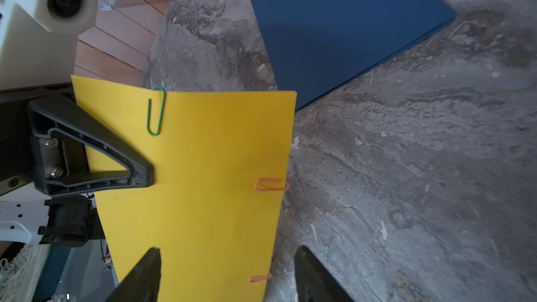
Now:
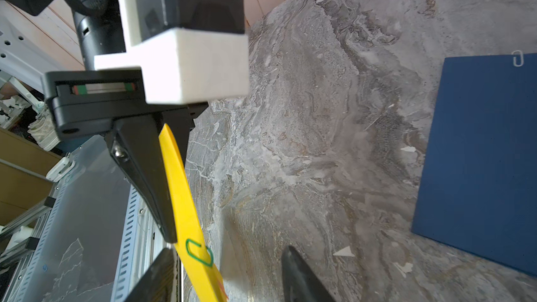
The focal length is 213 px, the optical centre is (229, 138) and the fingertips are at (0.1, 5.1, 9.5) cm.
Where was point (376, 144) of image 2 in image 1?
[244, 80]
